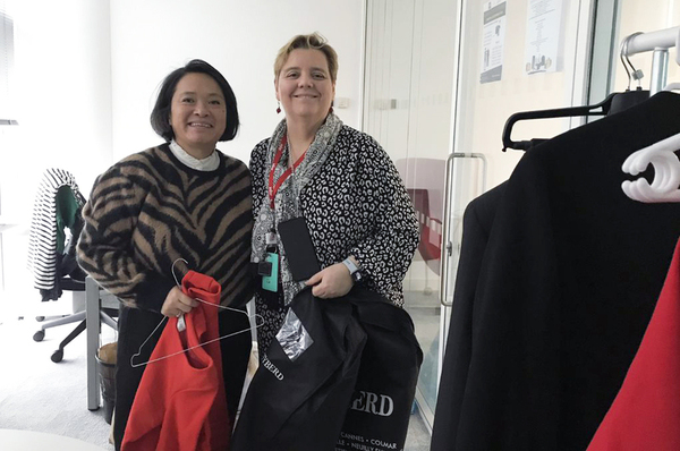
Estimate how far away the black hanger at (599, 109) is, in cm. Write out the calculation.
Opposite edges: (502, 128), (648, 98)
Actual size: about 21.9 cm
Size in the image = sqrt((648 - 502)^2 + (128 - 98)^2) = 149 px
Focal length: about 570 px
Depth = focal length * actual size / size in the image = 570 * 21.9 / 149 = 83.8 cm
